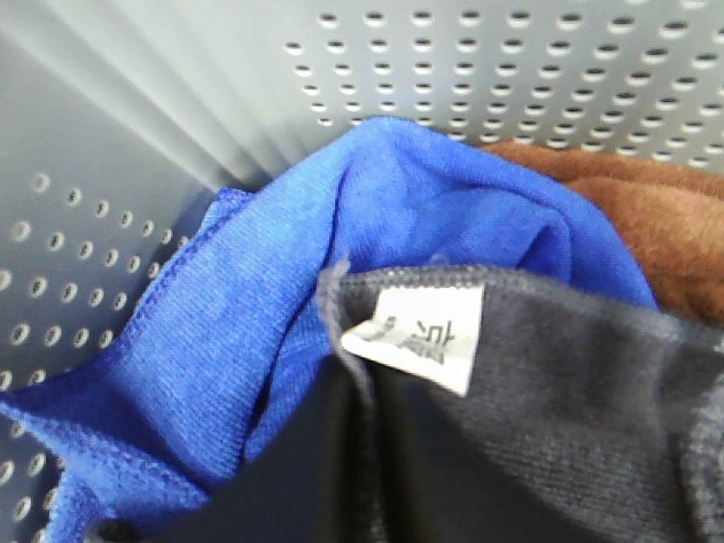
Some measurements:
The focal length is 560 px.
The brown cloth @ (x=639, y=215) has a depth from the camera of 15.8 centimeters.
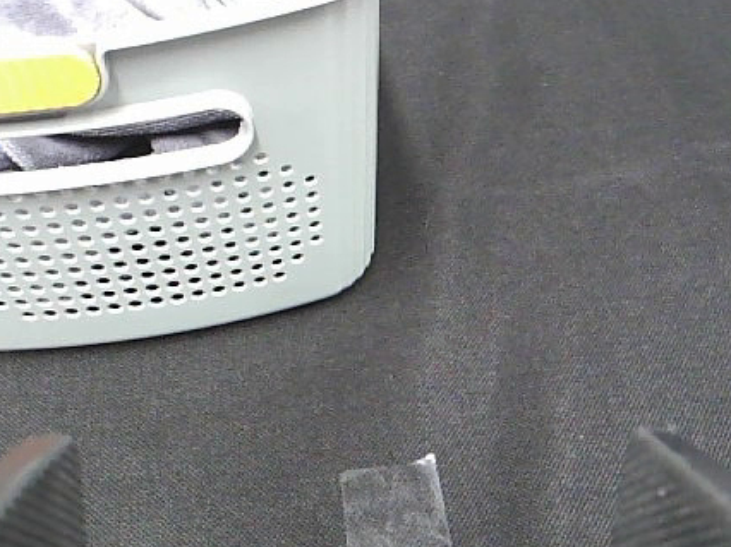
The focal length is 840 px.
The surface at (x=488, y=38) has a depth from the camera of 61.0 centimeters.
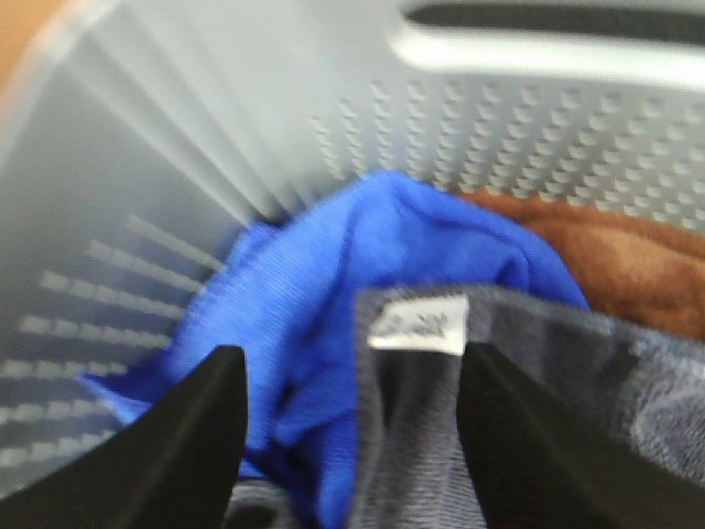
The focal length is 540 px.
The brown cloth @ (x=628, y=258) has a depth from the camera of 19.2 centimeters.
